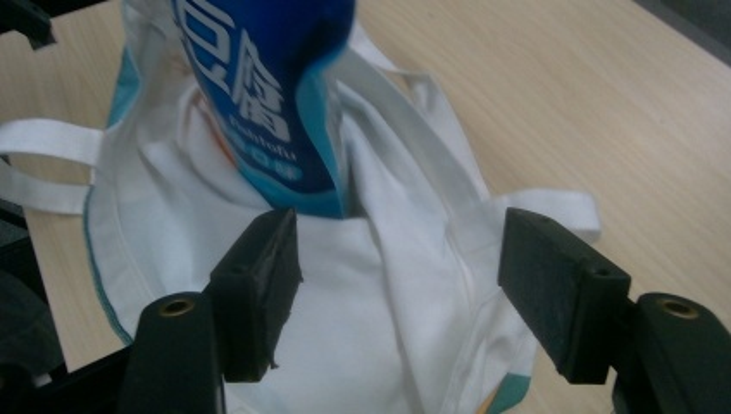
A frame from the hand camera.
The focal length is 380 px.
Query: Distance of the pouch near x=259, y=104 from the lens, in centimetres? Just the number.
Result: 14.9
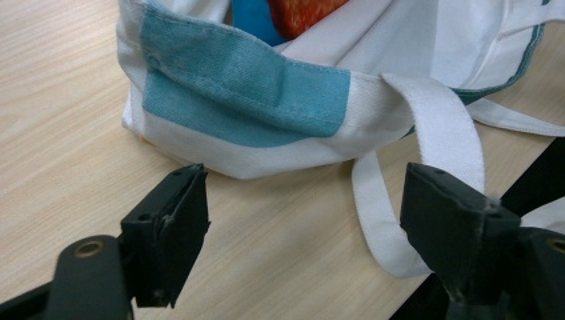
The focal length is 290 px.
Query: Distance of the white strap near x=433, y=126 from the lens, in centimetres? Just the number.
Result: 9.4
